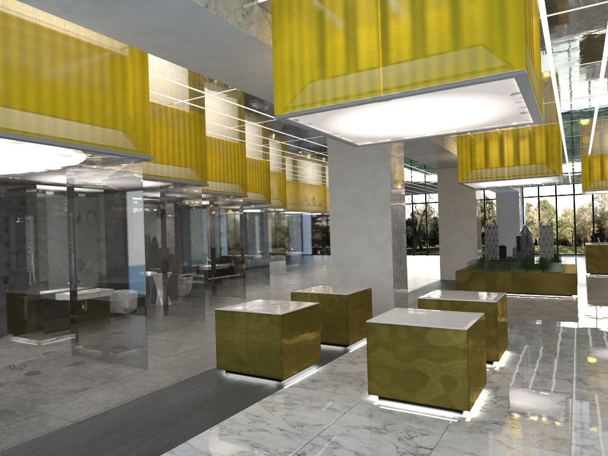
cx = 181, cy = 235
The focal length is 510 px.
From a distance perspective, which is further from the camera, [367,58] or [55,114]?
[55,114]

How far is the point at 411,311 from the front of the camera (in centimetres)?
801

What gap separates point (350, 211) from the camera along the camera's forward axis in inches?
531

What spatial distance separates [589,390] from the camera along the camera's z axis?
7492mm

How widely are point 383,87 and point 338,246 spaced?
771 cm

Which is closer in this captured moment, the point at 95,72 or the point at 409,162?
the point at 95,72

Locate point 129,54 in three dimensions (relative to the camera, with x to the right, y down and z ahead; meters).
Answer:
(-0.89, -3.20, 8.96)

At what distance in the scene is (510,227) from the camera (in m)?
41.7

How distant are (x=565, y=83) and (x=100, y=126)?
11.5 metres

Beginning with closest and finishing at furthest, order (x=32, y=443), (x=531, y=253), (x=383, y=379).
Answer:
(x=32, y=443) < (x=383, y=379) < (x=531, y=253)

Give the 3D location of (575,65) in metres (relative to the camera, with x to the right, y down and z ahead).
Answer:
(8.49, -3.67, 10.90)

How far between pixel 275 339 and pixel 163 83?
20.8ft

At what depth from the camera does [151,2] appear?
6.32 meters

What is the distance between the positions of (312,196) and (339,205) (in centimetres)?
2252

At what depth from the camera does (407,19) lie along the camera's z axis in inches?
248

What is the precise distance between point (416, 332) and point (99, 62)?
6341 millimetres

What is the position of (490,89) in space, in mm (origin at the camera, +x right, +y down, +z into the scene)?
(3844, -1805, 6276)

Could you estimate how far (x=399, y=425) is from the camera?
634 centimetres

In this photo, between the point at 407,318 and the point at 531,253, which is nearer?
the point at 407,318

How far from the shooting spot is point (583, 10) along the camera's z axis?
817 centimetres

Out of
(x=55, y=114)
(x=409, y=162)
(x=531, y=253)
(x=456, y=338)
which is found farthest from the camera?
(x=409, y=162)

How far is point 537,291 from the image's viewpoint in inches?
698

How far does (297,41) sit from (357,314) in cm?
612
